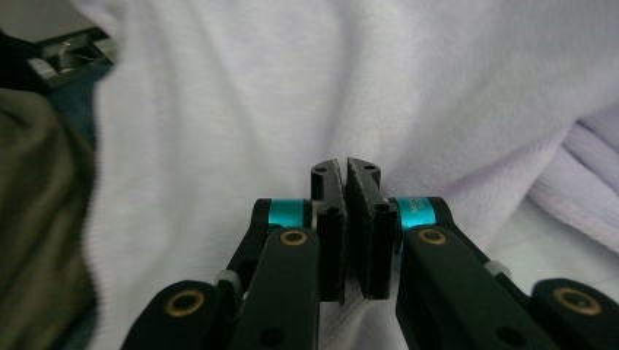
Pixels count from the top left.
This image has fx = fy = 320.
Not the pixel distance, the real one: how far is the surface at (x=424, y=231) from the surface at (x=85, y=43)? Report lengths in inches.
50.9 inches
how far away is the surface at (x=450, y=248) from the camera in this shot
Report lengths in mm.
65 millimeters
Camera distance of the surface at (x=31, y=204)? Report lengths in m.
0.221 meters
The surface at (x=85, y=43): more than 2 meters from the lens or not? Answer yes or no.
no
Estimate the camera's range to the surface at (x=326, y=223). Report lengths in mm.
78 millimeters
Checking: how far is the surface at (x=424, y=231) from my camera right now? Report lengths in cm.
7.1 centimeters
